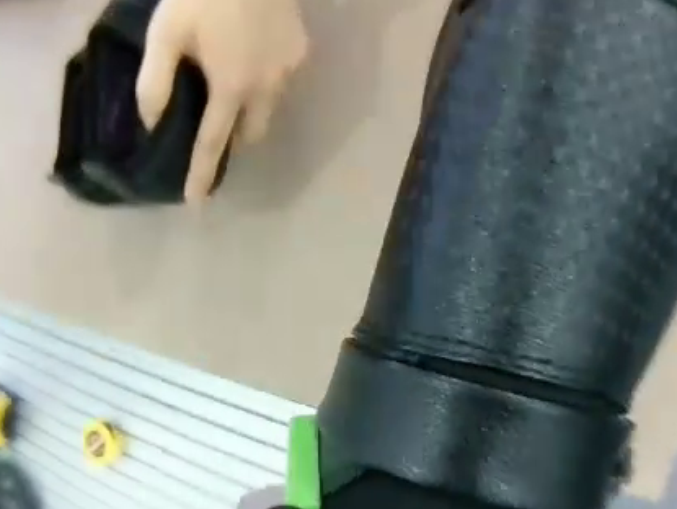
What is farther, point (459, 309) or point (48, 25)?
point (48, 25)

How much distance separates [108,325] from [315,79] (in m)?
0.310

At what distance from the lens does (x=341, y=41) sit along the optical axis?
0.467 metres

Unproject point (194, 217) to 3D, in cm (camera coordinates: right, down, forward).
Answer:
(-12.7, -3.3, 51.6)

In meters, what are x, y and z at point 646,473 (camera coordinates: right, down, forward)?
(0.227, 0.157, 0.371)

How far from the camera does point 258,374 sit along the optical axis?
49.0 cm

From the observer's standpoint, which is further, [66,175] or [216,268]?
[216,268]

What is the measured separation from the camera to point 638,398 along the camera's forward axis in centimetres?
37.7

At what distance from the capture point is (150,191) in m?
0.432

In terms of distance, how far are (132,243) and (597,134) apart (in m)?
0.506

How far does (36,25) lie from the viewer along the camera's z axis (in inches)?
23.98

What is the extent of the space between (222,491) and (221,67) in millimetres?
506

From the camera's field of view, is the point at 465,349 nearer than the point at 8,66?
Yes

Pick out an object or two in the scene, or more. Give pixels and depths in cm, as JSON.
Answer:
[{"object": "carried shoe", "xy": [596, 177], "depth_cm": 9.7}]

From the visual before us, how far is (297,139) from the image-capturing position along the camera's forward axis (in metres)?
0.480

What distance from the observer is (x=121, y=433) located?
2.366 feet

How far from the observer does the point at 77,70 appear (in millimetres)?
456

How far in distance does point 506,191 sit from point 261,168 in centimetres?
40.7
